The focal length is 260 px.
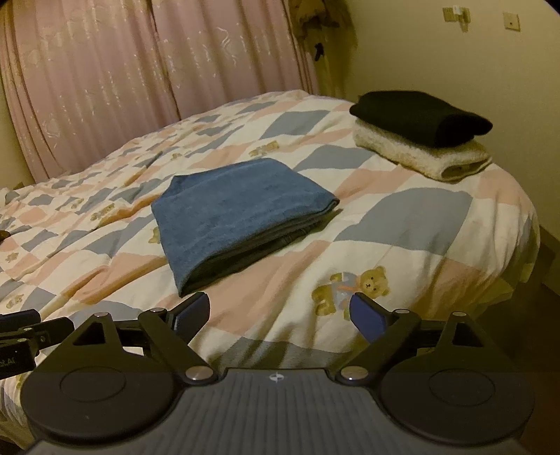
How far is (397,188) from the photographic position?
35.4 cm

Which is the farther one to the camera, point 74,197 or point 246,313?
point 74,197

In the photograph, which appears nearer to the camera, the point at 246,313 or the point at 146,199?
the point at 246,313

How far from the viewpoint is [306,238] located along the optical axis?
323 mm

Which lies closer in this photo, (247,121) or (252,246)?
(252,246)

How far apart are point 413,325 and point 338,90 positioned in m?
2.248

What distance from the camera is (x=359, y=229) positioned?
0.926 ft

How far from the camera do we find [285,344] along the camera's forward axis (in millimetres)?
230

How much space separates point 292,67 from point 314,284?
2.019 metres

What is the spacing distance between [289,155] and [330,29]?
5.901ft

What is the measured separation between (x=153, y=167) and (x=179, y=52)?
4.453ft

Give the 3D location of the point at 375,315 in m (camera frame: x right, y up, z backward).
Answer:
(0.040, -0.032, -0.103)

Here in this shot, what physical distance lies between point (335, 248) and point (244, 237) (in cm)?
10.4

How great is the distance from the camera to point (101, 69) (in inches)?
51.31

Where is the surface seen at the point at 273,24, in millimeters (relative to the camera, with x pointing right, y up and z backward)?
(-61, 1608, -1475)

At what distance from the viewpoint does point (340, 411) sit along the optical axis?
4.5 cm

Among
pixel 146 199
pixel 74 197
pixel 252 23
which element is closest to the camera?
pixel 146 199

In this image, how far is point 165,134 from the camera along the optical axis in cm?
112.2

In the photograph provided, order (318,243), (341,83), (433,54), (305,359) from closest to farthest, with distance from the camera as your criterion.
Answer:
(305,359) → (318,243) → (433,54) → (341,83)

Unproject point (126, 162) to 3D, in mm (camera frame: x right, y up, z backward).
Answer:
(-650, 323, -933)

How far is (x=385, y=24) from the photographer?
1147 mm

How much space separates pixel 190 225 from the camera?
35.3 cm

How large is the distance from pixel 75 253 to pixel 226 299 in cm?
40.0
